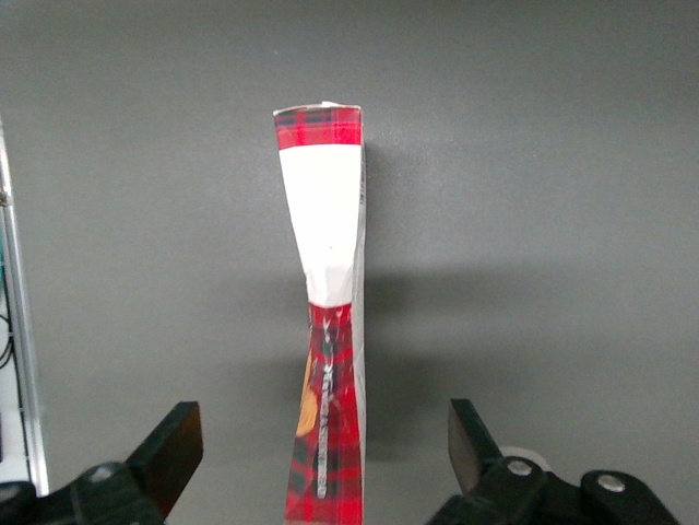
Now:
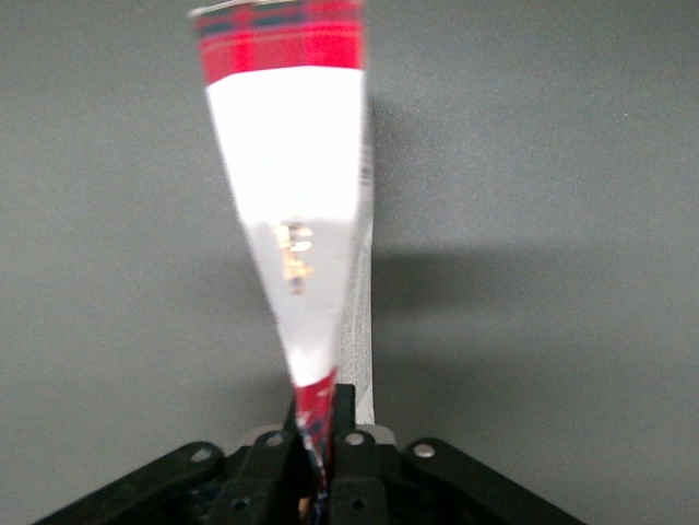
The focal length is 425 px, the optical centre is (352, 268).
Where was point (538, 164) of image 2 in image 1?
[478, 189]
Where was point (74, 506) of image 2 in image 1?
on the gripper
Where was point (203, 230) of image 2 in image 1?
[245, 239]
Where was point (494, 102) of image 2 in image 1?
[446, 147]
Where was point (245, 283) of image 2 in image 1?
[275, 276]
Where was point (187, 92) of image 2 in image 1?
[234, 143]
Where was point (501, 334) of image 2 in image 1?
[457, 307]
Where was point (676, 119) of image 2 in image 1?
[568, 157]
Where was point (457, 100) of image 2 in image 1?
[420, 146]
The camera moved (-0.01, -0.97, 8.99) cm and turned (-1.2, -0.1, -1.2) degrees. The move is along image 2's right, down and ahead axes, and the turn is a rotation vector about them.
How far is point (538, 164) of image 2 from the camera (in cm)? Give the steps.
Same point in image 1: (478, 189)
Lens distortion: small
Corrected for the turn = (478, 189) rotated by (1.2, 0.1, 1.2) degrees = (481, 182)
Disparity in x = 481 - 538 = -57 px
Pixels from centre = 481 - 352 = 129 px
Depth = (focal length · move right - pixels from centre · move ahead) / disparity = (425 · (-0.01) - 129 · 8.99) / (-57) = (-4.25 - 1159.71) / (-57) = -1163.96 / (-57) = 20.4 cm
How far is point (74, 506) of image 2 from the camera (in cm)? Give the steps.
Same point in image 1: it moves with the camera, so can't triangulate
Estimated depth ≈ 9.1 cm
